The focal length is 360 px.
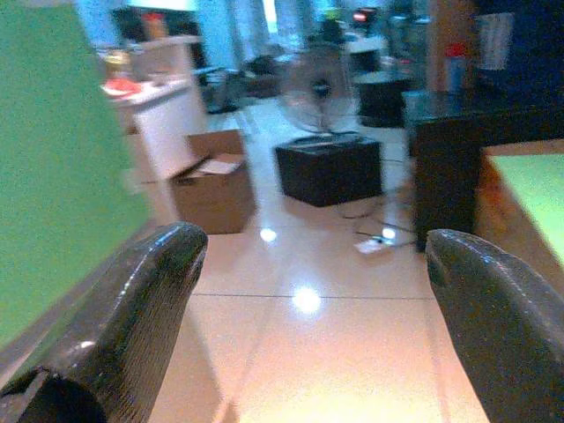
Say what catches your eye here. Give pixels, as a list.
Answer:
- fan (319, 88)
- dark cabinet (450, 150)

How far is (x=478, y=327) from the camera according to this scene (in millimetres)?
78

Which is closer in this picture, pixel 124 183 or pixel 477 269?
pixel 477 269

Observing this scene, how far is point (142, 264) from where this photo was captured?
0.073 metres

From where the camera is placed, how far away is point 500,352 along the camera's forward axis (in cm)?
7.1

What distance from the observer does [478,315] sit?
0.078 meters

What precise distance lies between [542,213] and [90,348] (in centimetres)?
66.7

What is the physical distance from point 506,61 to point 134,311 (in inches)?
53.71

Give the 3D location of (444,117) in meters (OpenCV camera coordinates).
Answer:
(0.469, -0.275, 1.052)

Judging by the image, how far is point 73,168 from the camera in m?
0.490

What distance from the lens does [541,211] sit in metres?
0.566

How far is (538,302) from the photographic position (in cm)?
6.4

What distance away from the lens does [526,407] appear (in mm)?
65

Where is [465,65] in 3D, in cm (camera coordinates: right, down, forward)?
(63.9, -51.6, 126.2)

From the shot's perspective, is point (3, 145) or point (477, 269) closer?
point (477, 269)

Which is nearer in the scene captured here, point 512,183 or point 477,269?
point 477,269

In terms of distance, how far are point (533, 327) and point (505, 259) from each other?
18 mm

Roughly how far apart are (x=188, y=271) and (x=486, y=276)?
6.8cm
